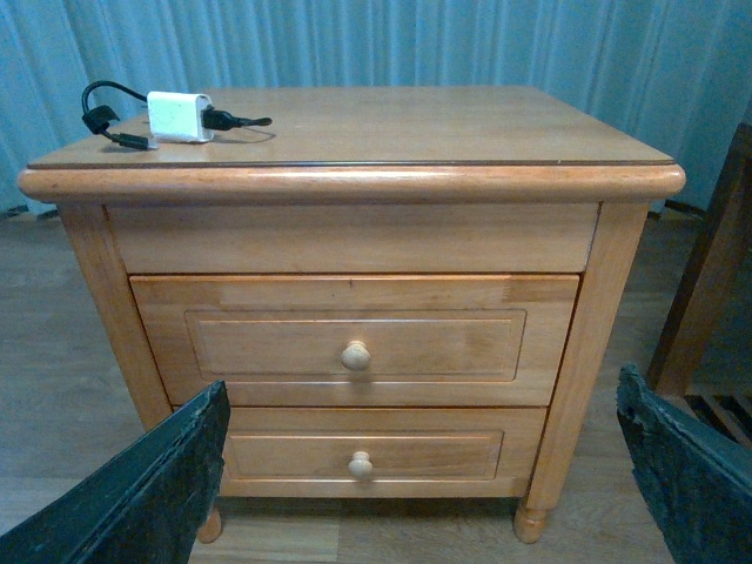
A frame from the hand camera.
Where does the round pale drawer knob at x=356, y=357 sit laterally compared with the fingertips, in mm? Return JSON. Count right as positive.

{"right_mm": -26}

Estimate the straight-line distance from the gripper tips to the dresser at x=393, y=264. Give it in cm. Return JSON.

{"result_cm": 28.1}

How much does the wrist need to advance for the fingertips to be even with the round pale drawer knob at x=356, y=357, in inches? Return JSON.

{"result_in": 9.6}

